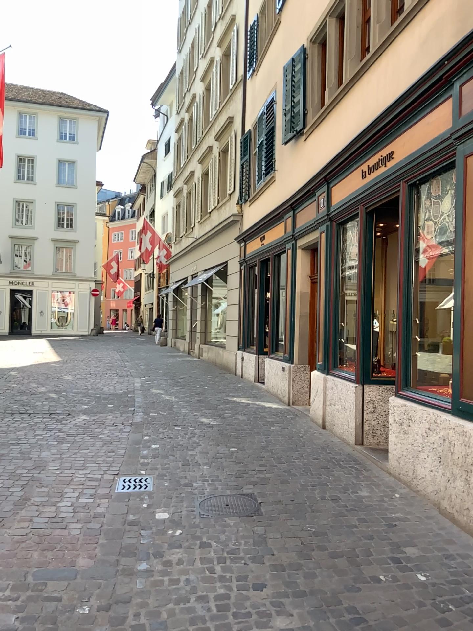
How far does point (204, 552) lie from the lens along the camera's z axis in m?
3.37

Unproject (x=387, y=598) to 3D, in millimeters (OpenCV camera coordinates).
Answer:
(814, 1555, 2861)

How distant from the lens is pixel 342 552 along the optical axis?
3.40m

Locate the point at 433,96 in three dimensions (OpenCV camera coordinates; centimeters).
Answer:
(166, -184, 443)

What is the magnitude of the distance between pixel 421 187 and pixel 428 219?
0.31m

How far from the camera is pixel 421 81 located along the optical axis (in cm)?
448

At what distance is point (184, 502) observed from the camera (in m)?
4.24

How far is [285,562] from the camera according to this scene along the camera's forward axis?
128 inches

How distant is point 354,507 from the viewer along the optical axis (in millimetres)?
4156

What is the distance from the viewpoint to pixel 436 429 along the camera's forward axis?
4.26m

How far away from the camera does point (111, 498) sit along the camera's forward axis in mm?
4293

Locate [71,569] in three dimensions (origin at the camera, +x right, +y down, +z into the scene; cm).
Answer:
(-98, 151, 311)

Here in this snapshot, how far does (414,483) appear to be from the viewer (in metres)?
4.56

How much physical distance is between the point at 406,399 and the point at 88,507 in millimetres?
2852
